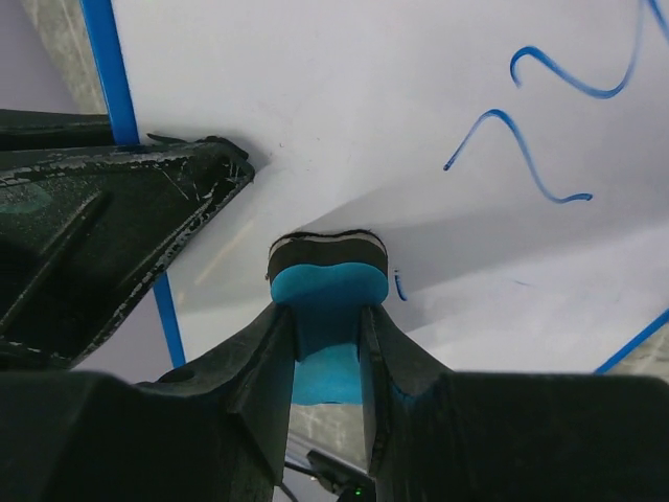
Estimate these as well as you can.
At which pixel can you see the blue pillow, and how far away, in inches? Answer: The camera can't see the blue pillow from here.
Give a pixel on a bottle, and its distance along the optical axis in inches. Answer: I don't see any bottle in this image.
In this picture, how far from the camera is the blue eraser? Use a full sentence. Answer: The blue eraser lies at roughly 4.8 in from the camera.
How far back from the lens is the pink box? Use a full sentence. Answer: I can't spot any pink box.
